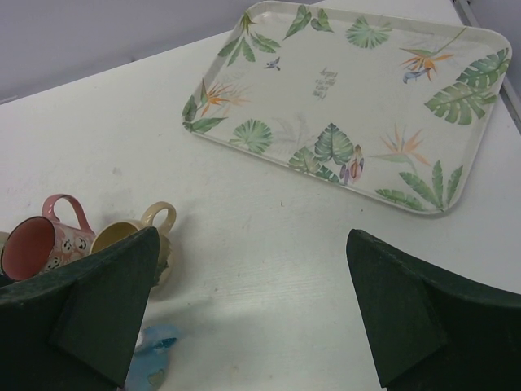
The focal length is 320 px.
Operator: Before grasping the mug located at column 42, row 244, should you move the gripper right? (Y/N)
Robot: N
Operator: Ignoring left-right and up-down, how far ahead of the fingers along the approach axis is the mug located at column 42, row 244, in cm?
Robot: The mug located at column 42, row 244 is 16.1 centimetres ahead.
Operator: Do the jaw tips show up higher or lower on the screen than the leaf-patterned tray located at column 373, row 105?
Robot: The jaw tips are lower in the photo.
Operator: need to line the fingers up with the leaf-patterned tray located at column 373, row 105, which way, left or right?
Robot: The leaf-patterned tray located at column 373, row 105? right.
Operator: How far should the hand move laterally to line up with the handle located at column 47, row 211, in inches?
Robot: Approximately 11.1 inches left.
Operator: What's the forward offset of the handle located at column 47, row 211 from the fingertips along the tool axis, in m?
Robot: 0.178 metres in the pointing direction.
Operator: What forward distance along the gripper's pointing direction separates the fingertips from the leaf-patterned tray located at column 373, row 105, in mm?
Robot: I'd say 324 millimetres.
